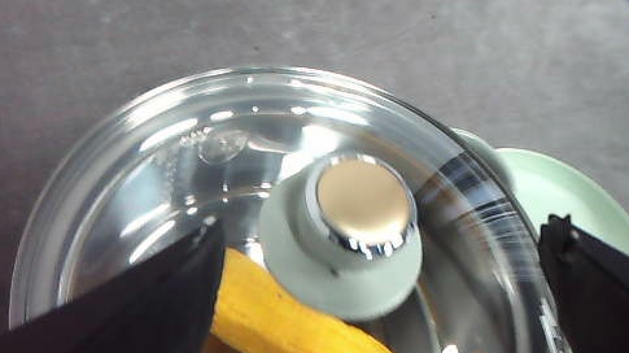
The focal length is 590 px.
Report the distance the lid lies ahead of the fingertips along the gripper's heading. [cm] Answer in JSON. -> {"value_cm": 17.9}
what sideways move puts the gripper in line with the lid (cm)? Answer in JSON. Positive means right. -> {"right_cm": -9.2}
